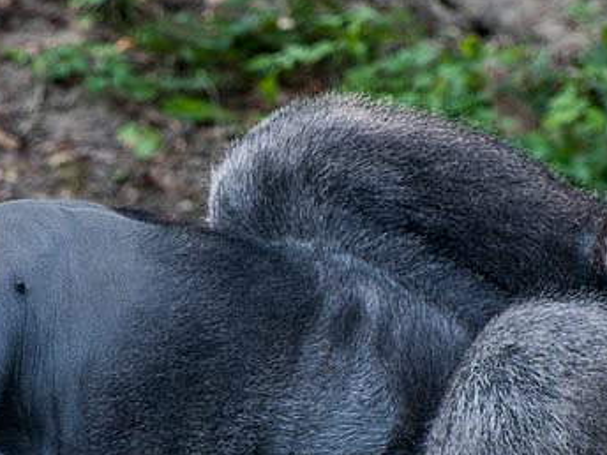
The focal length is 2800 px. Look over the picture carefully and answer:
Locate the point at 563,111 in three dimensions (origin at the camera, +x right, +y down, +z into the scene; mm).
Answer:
(1100, -488, 11964)

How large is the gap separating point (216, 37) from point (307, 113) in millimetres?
5545

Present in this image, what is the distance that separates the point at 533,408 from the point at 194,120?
278 inches

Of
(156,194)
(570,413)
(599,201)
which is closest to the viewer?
(570,413)

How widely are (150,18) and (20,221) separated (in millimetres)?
6834

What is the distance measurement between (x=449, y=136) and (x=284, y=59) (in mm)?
4976

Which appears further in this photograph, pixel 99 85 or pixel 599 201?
pixel 99 85

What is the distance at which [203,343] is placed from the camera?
22.4ft

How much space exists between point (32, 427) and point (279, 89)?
7048 mm

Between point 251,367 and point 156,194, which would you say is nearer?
point 251,367

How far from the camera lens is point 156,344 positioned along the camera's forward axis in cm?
679

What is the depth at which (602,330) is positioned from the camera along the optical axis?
259 inches

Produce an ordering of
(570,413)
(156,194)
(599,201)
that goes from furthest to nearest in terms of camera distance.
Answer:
1. (156,194)
2. (599,201)
3. (570,413)

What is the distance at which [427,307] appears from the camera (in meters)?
7.51

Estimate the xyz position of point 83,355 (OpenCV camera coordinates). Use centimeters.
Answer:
(-53, 31, 674)

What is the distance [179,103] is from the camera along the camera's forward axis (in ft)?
43.1

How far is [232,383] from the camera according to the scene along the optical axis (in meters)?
6.78

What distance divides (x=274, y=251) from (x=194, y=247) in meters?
0.29

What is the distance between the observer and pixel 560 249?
766 cm

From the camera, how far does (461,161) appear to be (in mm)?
7869

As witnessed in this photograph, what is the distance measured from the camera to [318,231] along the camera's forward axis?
25.6ft

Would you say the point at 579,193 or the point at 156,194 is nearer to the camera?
the point at 579,193

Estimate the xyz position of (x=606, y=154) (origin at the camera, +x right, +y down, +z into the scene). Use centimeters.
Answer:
(127, -31, 1189)
